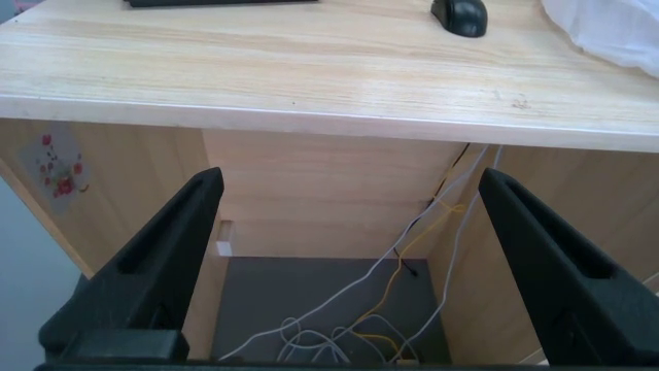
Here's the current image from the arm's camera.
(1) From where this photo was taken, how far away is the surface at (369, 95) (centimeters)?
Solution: About 27.6cm from the camera.
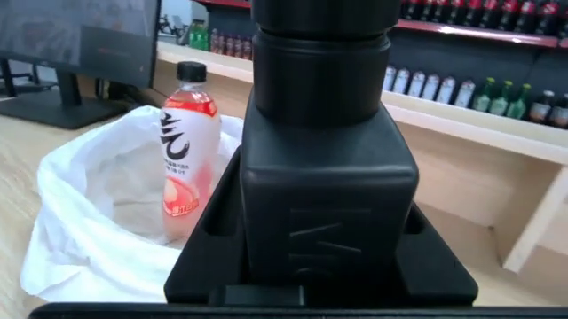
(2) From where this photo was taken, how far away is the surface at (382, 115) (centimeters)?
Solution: About 7.0cm from the camera.
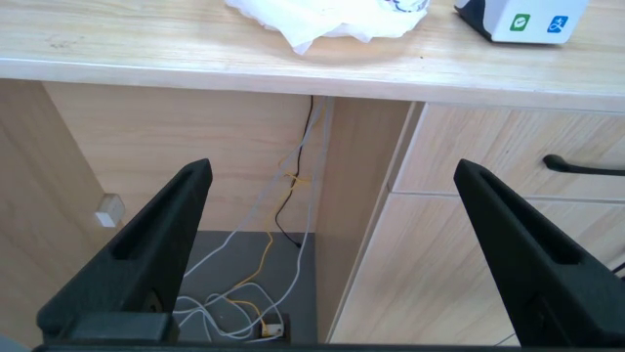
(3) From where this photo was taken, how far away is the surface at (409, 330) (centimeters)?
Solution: About 77.5cm from the camera.
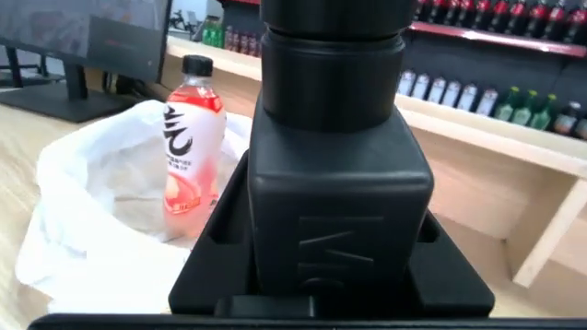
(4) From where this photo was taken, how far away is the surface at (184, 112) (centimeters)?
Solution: About 28.9cm from the camera.
